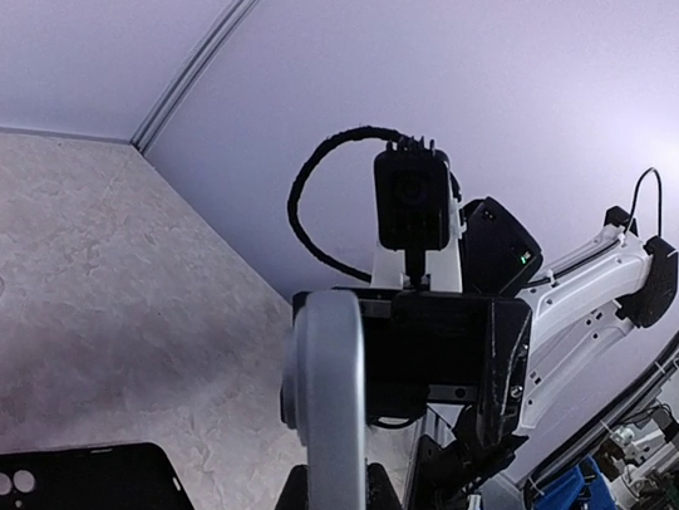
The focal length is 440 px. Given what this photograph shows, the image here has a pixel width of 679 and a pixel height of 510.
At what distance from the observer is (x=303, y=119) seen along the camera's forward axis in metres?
0.75

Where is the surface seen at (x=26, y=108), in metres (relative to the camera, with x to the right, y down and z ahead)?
(-0.458, -0.218, 0.516)

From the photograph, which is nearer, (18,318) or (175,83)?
(18,318)

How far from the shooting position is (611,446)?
3.545ft

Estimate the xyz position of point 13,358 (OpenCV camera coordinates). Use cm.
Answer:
(-25.0, 7.9, 26.9)

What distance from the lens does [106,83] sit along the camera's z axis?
0.63m

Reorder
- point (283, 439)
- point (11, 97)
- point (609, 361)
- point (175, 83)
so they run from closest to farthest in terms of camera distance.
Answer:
point (283, 439)
point (11, 97)
point (609, 361)
point (175, 83)

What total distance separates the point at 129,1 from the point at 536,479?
3.527 feet

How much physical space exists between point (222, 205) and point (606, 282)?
65.1 centimetres

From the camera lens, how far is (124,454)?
11.05 inches

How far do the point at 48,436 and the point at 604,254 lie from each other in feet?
1.71

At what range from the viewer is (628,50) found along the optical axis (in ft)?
1.94

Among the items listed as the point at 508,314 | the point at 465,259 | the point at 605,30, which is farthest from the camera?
the point at 605,30

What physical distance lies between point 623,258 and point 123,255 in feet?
1.85

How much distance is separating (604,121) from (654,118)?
10.0cm

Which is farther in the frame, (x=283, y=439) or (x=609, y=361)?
(x=609, y=361)

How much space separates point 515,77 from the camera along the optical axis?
652mm

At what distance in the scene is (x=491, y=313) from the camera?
8.33 inches

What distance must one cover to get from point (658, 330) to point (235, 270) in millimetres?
737

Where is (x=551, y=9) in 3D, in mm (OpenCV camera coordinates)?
(363, -419, 618)

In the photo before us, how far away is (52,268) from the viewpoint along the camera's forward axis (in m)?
0.38

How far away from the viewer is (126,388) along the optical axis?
0.34m
